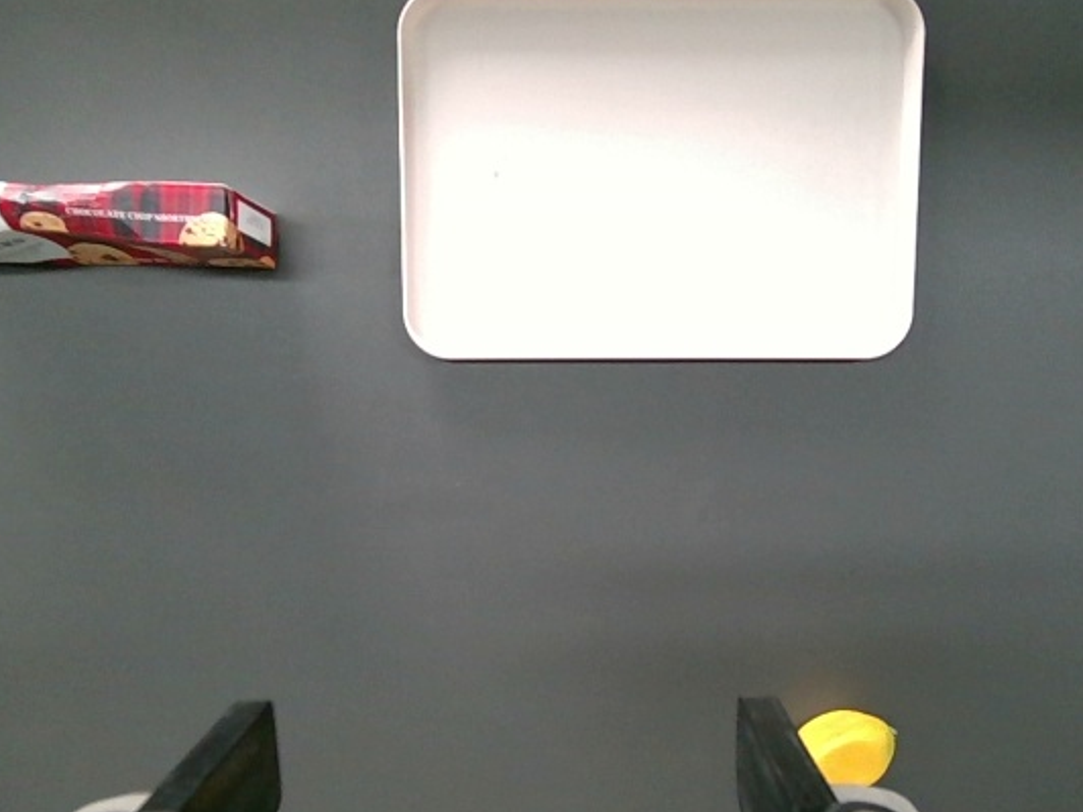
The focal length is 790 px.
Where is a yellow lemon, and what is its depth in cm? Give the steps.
Location: (847, 739)
Edge pixels: (845, 785), (849, 710)
Span in the image = sqrt((849 - 845)**2 + (785 - 710)**2) = 75 px
True span ~ 5.6 cm
Distance from the camera = focal length * true span / span in the image = 790 * 5.6 / 75 = 59.0 cm
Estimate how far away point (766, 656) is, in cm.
60.8
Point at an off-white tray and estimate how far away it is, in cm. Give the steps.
Location: (660, 171)
Edge pixels: (400, 172), (919, 172)
Span in the image = 919 - 400 = 519 px
True span ~ 37.3 cm
Distance from the camera = focal length * true span / span in the image = 790 * 37.3 / 519 = 56.8 cm
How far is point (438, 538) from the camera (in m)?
0.600
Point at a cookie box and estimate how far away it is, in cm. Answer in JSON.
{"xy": [96, 226], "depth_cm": 51.4}
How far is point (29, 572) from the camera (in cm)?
60.5
